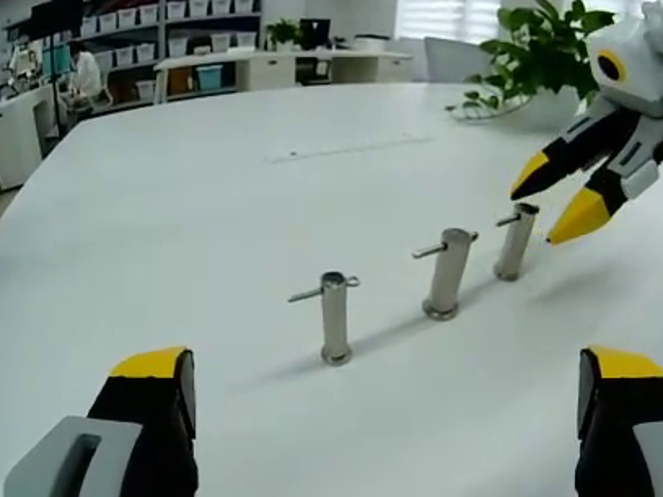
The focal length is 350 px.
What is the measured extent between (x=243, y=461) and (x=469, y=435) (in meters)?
0.118

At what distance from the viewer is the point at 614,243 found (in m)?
0.293

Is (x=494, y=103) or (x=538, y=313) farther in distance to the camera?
(x=494, y=103)

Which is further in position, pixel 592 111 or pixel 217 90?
pixel 217 90

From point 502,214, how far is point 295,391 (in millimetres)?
294

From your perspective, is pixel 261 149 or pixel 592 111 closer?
pixel 592 111

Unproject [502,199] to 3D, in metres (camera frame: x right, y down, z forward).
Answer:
(0.207, -0.056, 0.381)

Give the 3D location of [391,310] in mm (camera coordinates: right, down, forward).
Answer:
(42, 44, 240)

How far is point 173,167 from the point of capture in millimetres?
458

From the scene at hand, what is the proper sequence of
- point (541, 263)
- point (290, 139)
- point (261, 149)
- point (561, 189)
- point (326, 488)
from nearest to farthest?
1. point (326, 488)
2. point (541, 263)
3. point (561, 189)
4. point (261, 149)
5. point (290, 139)

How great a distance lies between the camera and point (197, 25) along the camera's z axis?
12.648 feet

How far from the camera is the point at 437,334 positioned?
0.219 meters

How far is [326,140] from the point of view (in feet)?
1.805

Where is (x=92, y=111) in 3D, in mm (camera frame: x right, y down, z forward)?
(-2834, -1416, 3049)

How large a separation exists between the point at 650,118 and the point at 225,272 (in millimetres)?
352

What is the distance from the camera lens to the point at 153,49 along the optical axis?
3.775m

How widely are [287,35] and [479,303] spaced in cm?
328.8

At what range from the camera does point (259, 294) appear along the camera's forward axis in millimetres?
254

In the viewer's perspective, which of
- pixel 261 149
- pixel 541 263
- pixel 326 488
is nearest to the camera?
pixel 326 488

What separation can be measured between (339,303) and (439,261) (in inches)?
2.94

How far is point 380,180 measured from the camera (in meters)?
0.421

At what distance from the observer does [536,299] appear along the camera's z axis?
23.9cm

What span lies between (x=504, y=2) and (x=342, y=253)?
3.132 m
